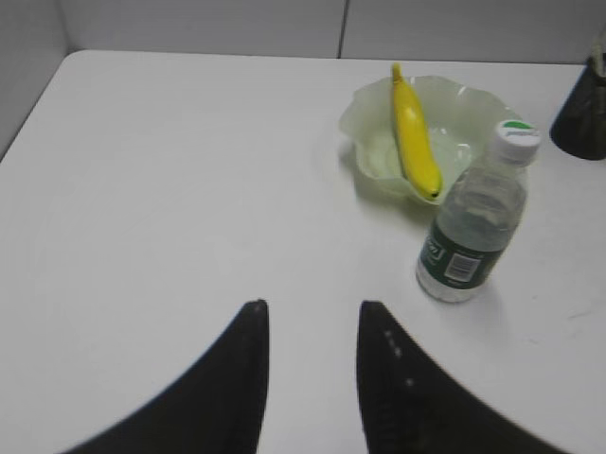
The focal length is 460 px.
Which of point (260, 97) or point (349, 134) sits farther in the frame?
point (260, 97)

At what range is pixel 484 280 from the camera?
0.395 meters

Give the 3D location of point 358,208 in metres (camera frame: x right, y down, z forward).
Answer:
(0.058, -0.002, 0.491)

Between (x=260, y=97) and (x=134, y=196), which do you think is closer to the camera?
(x=134, y=196)

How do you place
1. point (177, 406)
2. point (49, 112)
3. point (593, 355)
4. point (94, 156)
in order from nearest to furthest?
point (177, 406) → point (593, 355) → point (94, 156) → point (49, 112)

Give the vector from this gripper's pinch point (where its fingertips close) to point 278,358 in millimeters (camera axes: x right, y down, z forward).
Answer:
(-22, 84, 253)

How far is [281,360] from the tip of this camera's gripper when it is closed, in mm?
266

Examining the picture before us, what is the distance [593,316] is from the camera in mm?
416

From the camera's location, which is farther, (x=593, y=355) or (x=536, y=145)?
(x=593, y=355)

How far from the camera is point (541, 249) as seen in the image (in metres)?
0.466

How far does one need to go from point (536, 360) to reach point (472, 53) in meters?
0.494

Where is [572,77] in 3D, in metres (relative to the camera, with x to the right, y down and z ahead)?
(0.403, -0.199, 0.703)

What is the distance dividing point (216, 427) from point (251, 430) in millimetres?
30

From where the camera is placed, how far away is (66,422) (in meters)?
0.333

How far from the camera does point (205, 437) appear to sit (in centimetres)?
6.4

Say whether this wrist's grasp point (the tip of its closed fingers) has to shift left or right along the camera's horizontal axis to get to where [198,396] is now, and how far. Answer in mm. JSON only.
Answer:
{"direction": "left", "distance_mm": 20}

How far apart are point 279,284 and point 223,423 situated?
35.5cm

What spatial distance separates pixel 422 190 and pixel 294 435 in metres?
0.250

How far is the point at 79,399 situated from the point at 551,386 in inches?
14.17

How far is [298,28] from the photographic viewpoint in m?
0.671

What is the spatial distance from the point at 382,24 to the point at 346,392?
520 mm

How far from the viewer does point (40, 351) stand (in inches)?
14.45

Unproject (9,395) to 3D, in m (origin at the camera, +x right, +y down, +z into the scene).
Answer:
(-0.214, 0.136, 0.342)

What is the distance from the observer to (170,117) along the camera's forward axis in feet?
1.907

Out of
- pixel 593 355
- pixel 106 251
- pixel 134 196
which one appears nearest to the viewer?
pixel 593 355

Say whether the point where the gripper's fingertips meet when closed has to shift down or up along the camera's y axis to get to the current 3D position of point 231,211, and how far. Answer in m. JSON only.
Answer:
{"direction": "up", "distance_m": 0.034}

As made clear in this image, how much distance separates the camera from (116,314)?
392 mm
